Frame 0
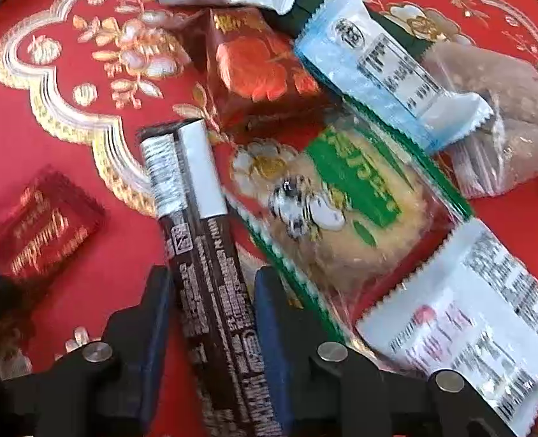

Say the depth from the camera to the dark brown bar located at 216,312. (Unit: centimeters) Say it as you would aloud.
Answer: twelve centimetres
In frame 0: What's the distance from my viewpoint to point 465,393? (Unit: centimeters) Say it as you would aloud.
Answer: seven centimetres
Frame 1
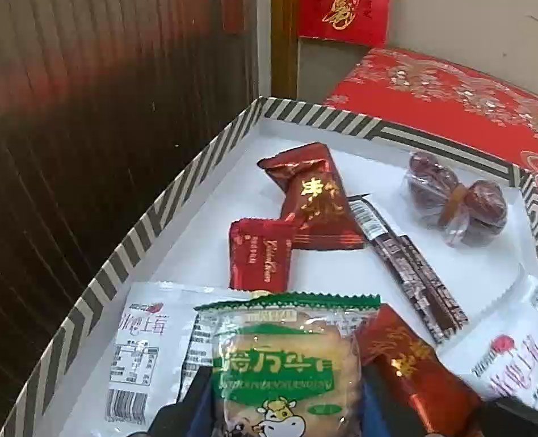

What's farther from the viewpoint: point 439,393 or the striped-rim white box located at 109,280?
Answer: the striped-rim white box located at 109,280
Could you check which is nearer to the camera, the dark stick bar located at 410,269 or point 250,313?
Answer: point 250,313
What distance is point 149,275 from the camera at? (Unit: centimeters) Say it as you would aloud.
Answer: eighteen centimetres
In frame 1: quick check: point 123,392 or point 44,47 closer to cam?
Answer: point 123,392
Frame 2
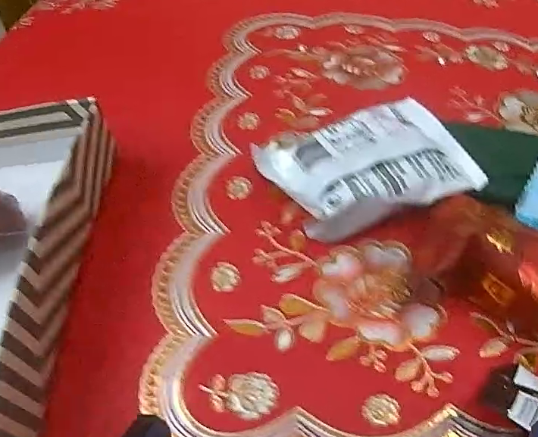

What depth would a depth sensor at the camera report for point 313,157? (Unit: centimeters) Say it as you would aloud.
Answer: nineteen centimetres
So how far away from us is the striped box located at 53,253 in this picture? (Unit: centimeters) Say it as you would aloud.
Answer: sixteen centimetres
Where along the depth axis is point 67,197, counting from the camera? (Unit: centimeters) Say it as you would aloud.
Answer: eighteen centimetres
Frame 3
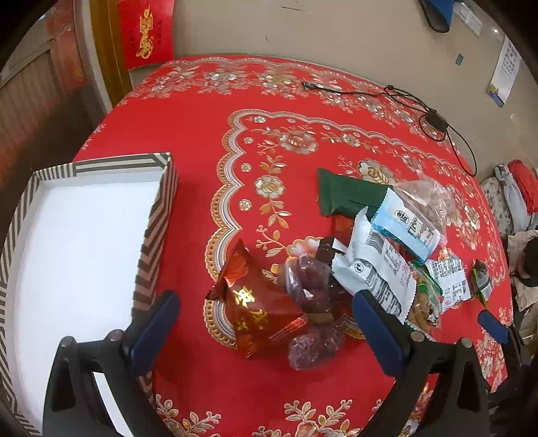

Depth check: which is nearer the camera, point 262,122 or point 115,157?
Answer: point 115,157
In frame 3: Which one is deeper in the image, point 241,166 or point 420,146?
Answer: point 420,146
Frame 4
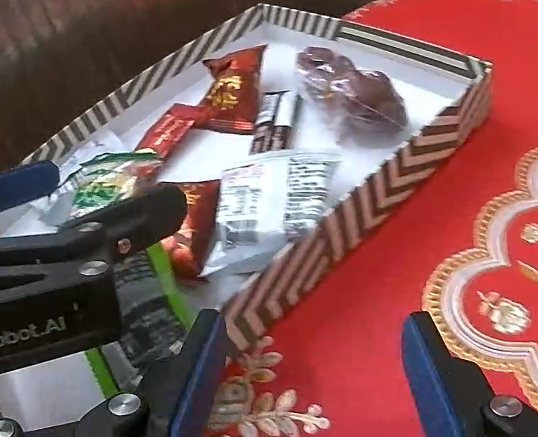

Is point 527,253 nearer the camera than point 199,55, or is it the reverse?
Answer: point 527,253
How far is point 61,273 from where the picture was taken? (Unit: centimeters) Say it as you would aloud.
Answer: ten centimetres
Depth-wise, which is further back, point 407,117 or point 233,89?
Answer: point 233,89
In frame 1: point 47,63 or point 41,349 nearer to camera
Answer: point 47,63
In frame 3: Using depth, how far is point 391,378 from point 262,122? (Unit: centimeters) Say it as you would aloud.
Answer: thirty-two centimetres
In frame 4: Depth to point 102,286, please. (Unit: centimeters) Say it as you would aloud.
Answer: ten centimetres
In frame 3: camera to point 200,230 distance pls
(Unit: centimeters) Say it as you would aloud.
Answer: sixteen centimetres
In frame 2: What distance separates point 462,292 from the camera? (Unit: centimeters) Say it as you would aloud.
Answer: sixteen centimetres
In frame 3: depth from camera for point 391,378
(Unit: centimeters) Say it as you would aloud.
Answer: twelve centimetres
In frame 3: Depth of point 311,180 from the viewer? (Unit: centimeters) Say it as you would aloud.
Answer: twenty centimetres
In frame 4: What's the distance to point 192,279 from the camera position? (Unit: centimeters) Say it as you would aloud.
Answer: twenty-one centimetres
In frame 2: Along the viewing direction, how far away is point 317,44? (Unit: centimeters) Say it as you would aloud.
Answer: twenty-eight centimetres
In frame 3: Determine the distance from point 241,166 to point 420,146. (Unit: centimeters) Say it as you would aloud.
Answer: thirty-six centimetres
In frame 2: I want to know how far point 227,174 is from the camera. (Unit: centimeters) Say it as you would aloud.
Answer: twenty-one centimetres
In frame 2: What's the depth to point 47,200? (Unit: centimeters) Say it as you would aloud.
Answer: sixteen centimetres
